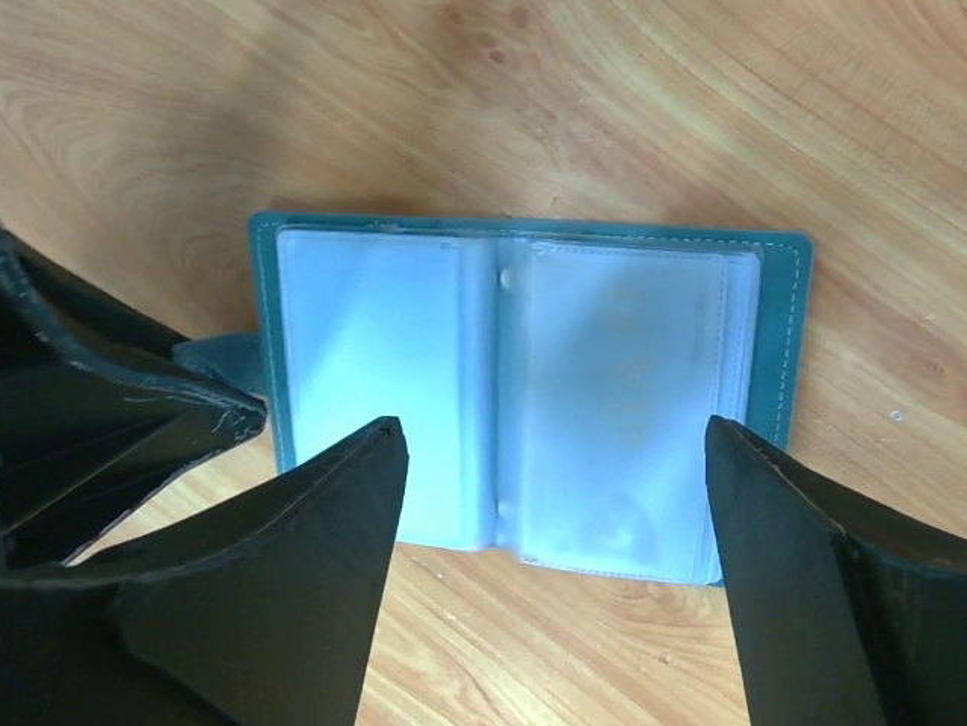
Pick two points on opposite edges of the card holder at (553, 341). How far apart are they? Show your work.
Real size ~ 15.7 cm
Opposite edges: (269, 383), (789, 410)
Size in the image = sqrt((789 - 269)**2 + (410 - 383)**2) = 521 px
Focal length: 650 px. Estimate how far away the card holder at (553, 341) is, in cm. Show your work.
Depth = focal length * real size / size in the image = 650 * 15.7 / 521 = 19.6 cm
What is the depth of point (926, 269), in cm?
16.1
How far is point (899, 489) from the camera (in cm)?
17.6
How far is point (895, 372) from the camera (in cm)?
16.9
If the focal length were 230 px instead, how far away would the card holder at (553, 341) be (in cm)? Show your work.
Depth = focal length * real size / size in the image = 230 * 15.7 / 521 = 6.9 cm
